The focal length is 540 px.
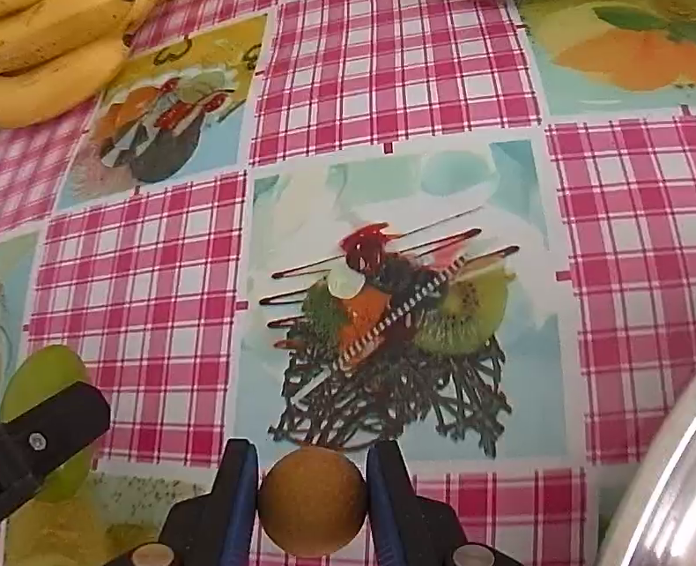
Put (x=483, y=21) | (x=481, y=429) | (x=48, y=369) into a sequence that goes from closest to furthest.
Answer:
(x=481, y=429) → (x=48, y=369) → (x=483, y=21)

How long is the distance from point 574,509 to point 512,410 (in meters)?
0.037

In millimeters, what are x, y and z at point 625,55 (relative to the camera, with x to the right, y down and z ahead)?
(121, -98, 198)

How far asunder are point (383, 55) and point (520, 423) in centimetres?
17.1

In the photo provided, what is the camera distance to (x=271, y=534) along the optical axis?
11.4 cm

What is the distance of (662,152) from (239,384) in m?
0.183

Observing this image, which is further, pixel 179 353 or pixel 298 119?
pixel 298 119

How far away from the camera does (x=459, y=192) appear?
0.197 m

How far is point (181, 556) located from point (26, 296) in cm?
22.8

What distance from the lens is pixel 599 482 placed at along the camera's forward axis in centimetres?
14.4

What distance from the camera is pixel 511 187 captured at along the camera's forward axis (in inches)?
7.54

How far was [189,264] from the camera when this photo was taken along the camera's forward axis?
222mm

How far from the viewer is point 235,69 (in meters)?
0.268

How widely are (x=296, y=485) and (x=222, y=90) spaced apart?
215 millimetres

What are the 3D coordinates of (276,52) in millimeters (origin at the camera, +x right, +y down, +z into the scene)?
(-36, -121, 263)

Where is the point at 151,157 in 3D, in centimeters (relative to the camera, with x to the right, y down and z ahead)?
(-9.8, -6.5, 25.7)

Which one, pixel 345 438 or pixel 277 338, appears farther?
pixel 277 338

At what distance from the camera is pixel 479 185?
196mm

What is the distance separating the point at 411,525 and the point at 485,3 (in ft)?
0.792

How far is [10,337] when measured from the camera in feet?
0.805

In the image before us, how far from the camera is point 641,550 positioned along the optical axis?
0.111 metres

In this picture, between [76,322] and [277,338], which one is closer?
[277,338]

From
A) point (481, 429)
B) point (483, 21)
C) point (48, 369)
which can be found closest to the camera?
point (481, 429)
